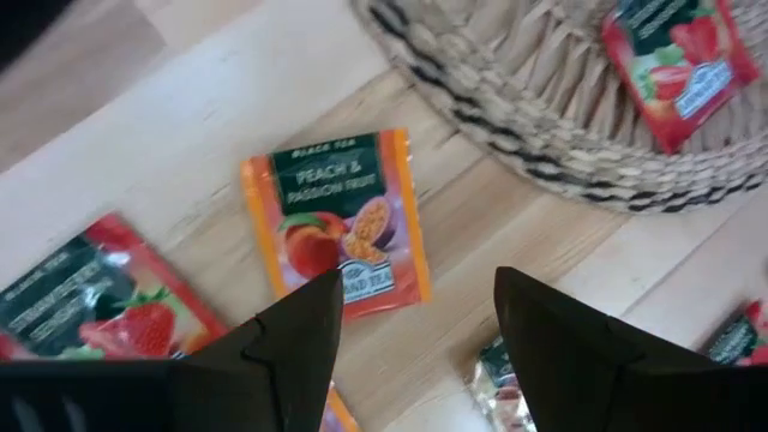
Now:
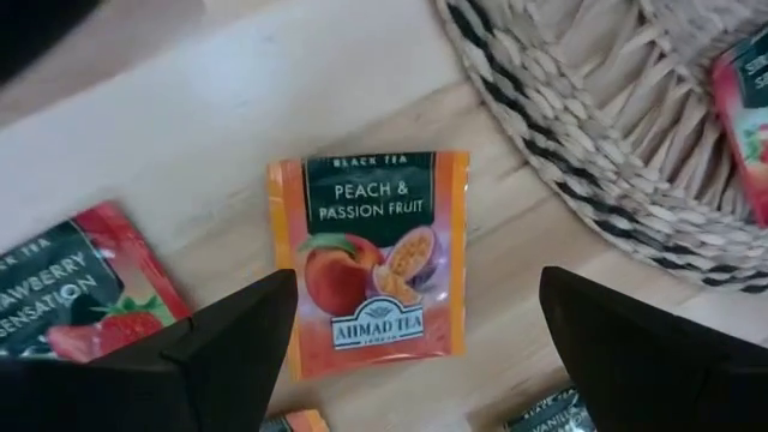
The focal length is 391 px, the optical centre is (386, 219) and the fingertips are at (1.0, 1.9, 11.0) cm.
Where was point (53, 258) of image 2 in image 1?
[73, 268]
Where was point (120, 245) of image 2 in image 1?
[127, 249]
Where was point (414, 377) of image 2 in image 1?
[393, 324]
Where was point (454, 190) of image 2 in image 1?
[399, 162]
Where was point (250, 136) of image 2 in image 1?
[221, 141]
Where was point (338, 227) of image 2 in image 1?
[307, 207]
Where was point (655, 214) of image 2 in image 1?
[576, 157]
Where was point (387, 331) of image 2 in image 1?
[362, 288]
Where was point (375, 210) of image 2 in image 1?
[334, 188]
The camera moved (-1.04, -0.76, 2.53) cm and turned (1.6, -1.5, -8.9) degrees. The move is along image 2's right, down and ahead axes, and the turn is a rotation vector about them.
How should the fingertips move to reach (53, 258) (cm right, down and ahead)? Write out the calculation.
In image 1: (73, 268)
Lens distortion: small
With the camera's turn undone = (73, 268) rotated by (-1.6, 1.5, 8.9) degrees = (84, 231)
Parallax in x = 84 - 53 = 31 px
Pixels from centre = 84 - 386 = -302 px
Depth = (focal length × move right - pixels from centre × move ahead) / parallax = (391 × (-1.04) - (-302) × 2.53) / 31 = (-406.64 - (-764.06)) / 31 = 357.42 / 31 = 11.5 cm
Right of the camera ≈ -10.0 cm
Down from the camera ≈ 1.2 cm
From the fingertips = (right, down, depth) - fingertips = (-10.0, 1.2, 11.5) - (1.0, 1.9, 11.0) = (-11.0, -0.7, 0.5) cm
Between the fingers? no
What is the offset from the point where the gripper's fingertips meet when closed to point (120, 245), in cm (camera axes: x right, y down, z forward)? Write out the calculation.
In image 1: (127, 249)
Lens distortion: small
With the camera's turn undone = (127, 249) rotated by (-1.6, 1.5, 8.9) degrees = (139, 220)
Parallax in y = 220 - 245 = -25 px
Pixels from centre = 220 - 219 = 1 px
Depth = (focal length × move down - pixels from centre × move ahead) / parallax = (391 × (-0.76) - 1 × 2.53) / (-25) = (-297.16 - 2.53) / (-25) = -299.69 / (-25) = 12.0 cm
Right of the camera = (x - centre x) × depth / focal length = (120 - 386) × 12.0 / 391 = -8.2 cm
Down from the camera = (y - centre y) × depth / focal length = (245 - 219) × 12.0 / 391 = 0.8 cm
From the fingertips = (right, down, depth) - fingertips = (-8.2, 0.8, 12.0) - (1.0, 1.9, 11.0) = (-9.2, -1.1, 1.0) cm
Between the fingers? no
